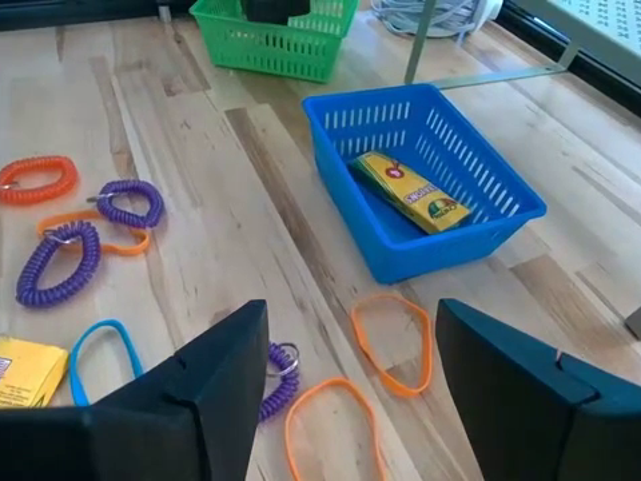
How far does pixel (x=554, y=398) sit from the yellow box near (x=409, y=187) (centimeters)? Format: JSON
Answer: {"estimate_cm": 27.3}
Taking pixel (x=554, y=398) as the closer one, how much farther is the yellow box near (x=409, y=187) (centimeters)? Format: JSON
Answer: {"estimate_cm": 26.4}
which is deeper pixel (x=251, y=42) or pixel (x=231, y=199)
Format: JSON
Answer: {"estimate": "pixel (x=251, y=42)"}
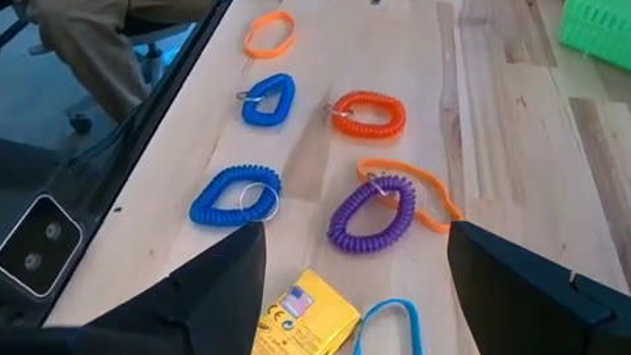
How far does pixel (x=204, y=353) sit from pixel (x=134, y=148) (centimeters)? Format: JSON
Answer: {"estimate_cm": 27.4}
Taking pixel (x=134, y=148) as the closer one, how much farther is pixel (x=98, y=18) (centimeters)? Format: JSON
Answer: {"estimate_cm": 62.0}
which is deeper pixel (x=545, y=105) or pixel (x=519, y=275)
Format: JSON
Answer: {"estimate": "pixel (x=545, y=105)"}
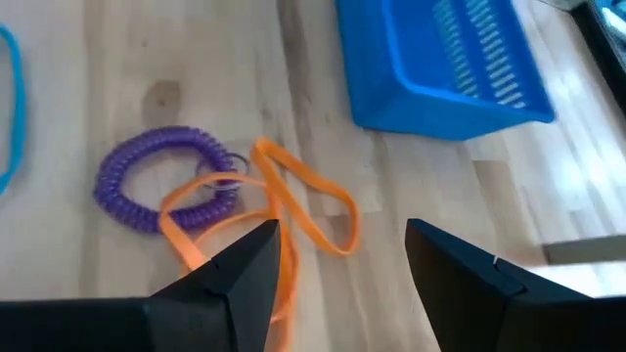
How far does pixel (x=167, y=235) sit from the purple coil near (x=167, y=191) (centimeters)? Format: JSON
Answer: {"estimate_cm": 2.2}
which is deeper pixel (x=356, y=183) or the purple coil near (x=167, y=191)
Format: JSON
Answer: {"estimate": "pixel (x=356, y=183)"}
